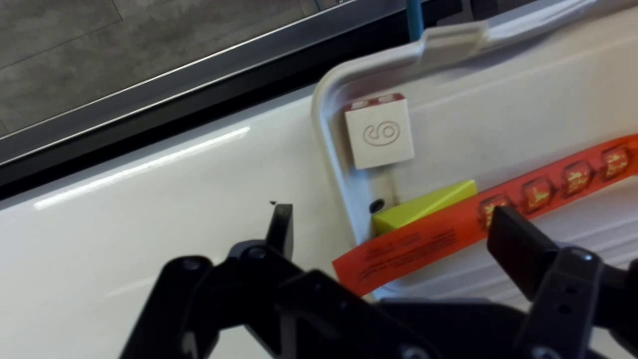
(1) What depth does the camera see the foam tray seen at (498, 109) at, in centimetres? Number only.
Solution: 21
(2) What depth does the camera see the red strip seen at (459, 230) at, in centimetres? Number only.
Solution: 21
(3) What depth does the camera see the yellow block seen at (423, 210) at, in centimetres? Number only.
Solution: 21
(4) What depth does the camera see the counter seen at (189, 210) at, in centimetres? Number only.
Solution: 24
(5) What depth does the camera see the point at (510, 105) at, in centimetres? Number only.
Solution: 21
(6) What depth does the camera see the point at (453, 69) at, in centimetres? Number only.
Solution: 21
